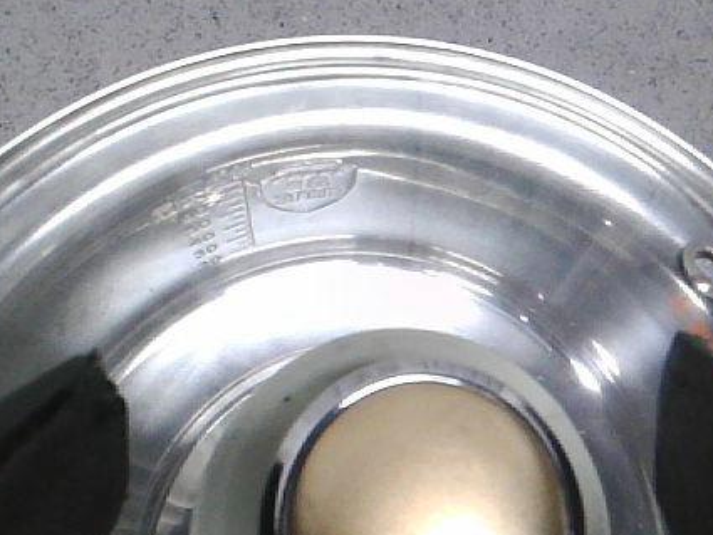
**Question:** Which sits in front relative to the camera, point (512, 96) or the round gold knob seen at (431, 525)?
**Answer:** The round gold knob seen at (431, 525) is nearer.

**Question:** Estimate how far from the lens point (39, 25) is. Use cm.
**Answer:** 37.0 centimetres or so.

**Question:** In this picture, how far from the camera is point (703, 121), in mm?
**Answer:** Around 374 millimetres.

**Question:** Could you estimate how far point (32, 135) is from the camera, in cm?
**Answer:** 19.1 centimetres, roughly.

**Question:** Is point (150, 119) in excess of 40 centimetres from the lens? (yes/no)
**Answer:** no

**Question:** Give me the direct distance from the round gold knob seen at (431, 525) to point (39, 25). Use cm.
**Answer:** Somewhere around 32.9 centimetres.

